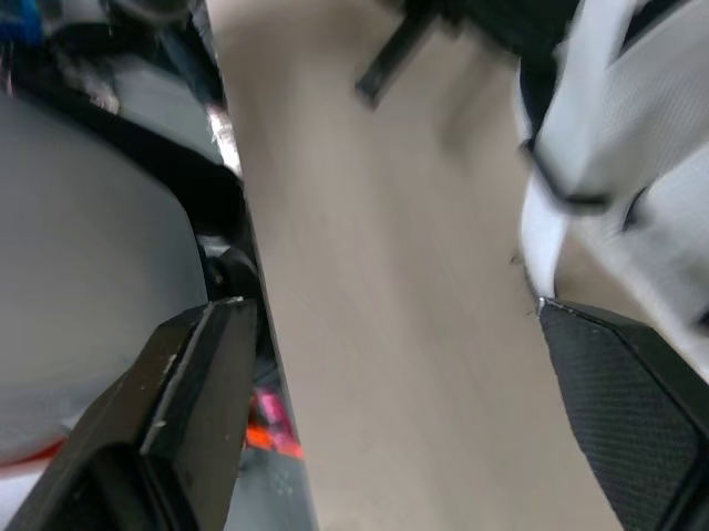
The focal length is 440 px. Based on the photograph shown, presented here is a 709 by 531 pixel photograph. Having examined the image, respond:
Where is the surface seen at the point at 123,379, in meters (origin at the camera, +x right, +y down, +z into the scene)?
(-0.035, 0.017, 0.065)

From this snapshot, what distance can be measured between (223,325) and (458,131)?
0.531 feet

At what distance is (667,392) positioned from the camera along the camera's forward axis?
6.1cm

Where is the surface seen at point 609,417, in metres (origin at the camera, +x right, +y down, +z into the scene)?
(0.044, 0.026, 0.074)

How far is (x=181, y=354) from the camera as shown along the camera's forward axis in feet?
0.222

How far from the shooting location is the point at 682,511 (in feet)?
0.200

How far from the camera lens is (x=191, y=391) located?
2.44 inches

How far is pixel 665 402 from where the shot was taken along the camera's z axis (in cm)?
6.1

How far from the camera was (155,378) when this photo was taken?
0.208ft

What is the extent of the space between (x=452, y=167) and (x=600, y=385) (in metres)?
0.141

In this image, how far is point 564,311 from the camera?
0.298ft

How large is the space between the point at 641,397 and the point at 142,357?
0.079 m

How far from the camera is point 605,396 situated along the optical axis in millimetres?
75

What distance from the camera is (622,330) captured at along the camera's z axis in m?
0.073

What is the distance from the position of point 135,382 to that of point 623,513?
8.2 cm

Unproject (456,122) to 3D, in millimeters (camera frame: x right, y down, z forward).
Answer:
(48, -68, 203)

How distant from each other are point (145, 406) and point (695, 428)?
2.93 inches
